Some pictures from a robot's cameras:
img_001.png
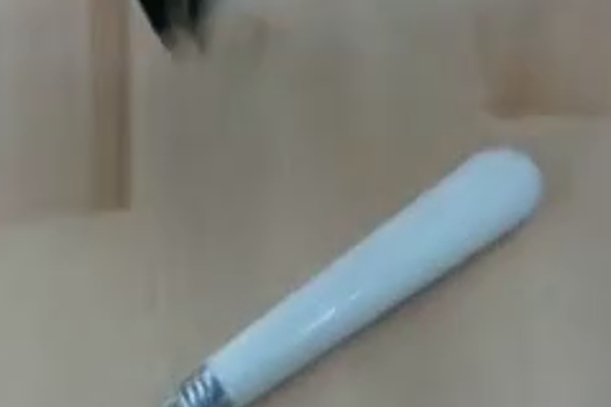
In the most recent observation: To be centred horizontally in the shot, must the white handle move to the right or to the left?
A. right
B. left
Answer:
B.
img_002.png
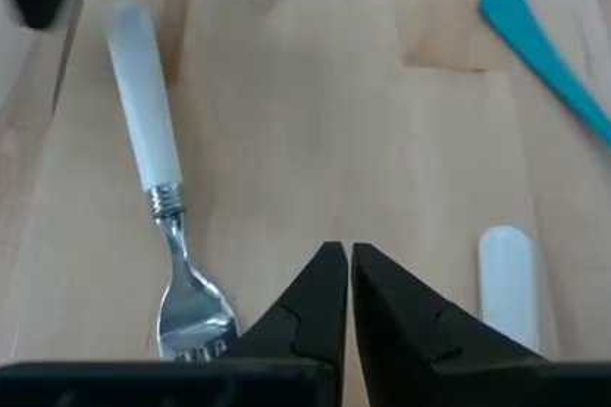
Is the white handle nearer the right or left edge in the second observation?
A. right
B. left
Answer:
B.
